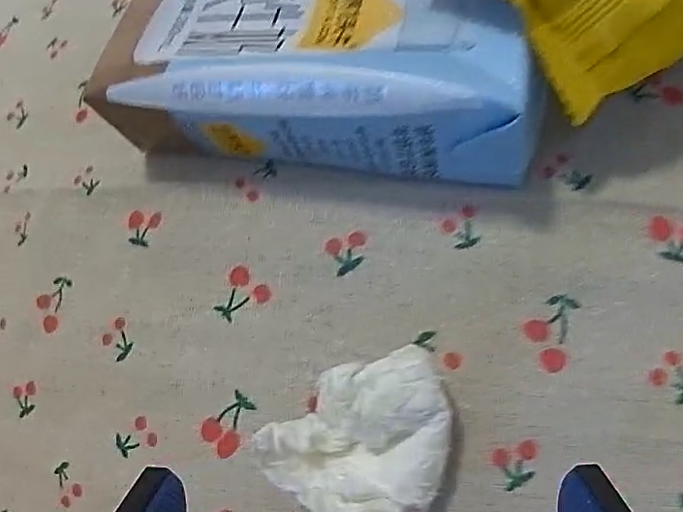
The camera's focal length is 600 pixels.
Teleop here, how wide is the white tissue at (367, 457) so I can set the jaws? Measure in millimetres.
about 41 millimeters
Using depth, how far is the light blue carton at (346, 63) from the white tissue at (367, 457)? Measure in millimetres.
about 89 millimeters
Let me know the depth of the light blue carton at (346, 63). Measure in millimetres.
about 129 millimeters
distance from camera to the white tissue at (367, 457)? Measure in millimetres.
about 129 millimeters
